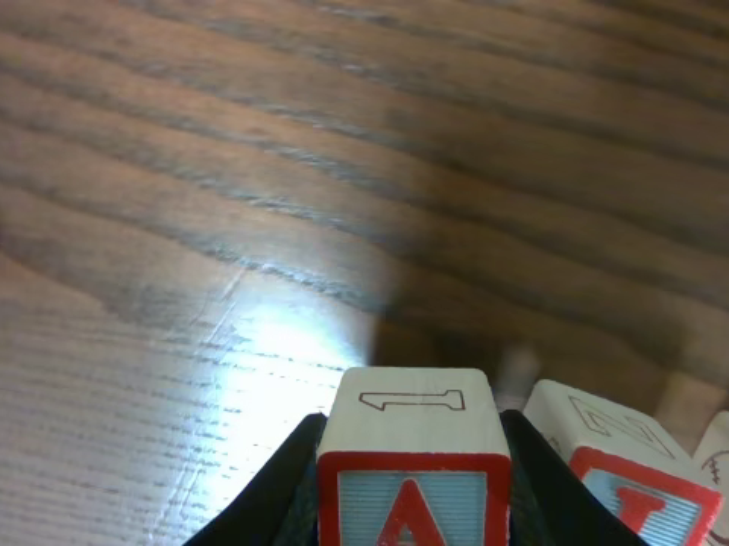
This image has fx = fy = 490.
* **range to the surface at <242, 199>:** 11.5 centimetres.
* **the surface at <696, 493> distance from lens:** 8.3 centimetres.
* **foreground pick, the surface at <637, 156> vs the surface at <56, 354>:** The surface at <637, 156>.
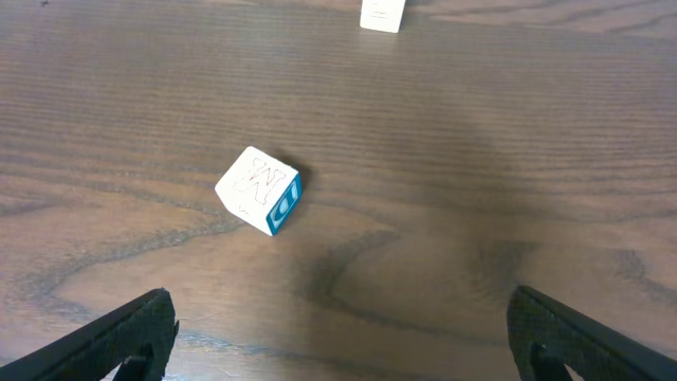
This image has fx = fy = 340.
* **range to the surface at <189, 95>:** 22.3 centimetres.
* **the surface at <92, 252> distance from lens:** 17.6 centimetres.
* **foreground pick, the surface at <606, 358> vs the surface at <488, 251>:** The surface at <606, 358>.
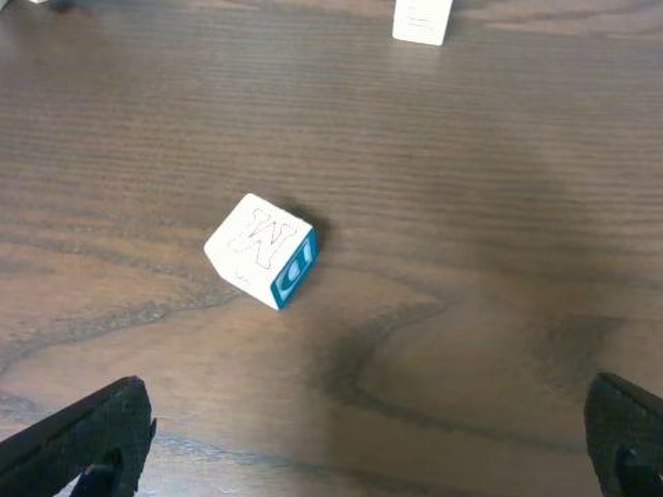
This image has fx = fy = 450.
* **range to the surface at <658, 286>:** 18.4 centimetres.
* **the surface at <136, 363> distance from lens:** 17.8 centimetres.
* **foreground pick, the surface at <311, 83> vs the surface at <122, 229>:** The surface at <122, 229>.
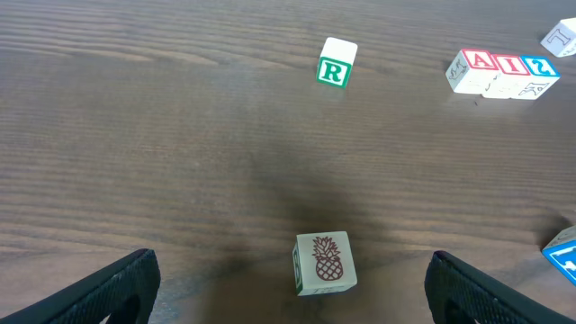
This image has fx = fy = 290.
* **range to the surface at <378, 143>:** 24.7 centimetres.
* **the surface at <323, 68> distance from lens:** 26.8 centimetres.
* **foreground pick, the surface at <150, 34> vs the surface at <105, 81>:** The surface at <105, 81>.
